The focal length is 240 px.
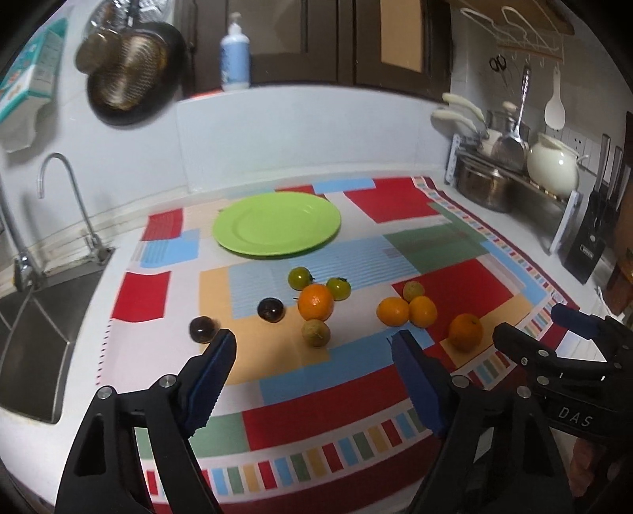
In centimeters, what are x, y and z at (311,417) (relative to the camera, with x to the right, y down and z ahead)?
(-0.2, 12.5, 17.6)

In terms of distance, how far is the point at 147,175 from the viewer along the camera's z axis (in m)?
0.401

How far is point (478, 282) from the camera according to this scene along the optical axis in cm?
30.3

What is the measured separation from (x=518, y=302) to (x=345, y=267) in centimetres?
27.6

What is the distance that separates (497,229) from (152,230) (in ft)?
2.454

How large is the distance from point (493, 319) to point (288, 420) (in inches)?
10.72

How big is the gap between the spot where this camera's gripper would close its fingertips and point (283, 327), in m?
0.128

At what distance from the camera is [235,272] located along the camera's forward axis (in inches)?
12.72

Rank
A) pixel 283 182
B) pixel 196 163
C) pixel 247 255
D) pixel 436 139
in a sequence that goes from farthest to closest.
pixel 436 139 > pixel 283 182 > pixel 196 163 > pixel 247 255

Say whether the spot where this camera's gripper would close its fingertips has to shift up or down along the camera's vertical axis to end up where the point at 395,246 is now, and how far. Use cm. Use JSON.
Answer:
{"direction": "up", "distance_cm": 7.0}

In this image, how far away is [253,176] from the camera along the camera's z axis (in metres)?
0.493

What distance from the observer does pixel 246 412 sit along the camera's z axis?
177 mm

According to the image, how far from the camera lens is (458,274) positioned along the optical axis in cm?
31.8

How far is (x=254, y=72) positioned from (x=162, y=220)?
385mm

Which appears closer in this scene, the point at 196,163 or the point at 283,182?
the point at 196,163

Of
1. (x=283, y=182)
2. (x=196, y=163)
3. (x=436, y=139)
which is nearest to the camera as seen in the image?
(x=196, y=163)

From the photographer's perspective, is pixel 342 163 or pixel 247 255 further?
pixel 342 163

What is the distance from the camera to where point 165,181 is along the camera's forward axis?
42.5cm

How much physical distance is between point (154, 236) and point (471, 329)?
0.517 meters

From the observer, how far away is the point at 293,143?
18.73 inches

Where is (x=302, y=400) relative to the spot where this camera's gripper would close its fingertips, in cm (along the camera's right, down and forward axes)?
(-0.9, 8.0, 5.9)

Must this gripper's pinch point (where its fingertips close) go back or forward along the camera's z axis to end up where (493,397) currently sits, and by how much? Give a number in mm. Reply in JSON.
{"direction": "back", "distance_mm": 75}

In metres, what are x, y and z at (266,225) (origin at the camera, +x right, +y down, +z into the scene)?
(-0.082, -0.075, 0.412)

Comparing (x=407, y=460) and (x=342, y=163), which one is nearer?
(x=407, y=460)

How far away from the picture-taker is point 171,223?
1.404 feet

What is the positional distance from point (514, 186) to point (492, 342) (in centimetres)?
50.7

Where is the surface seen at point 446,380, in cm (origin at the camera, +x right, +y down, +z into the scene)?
(4.6, 3.9, 6.9)
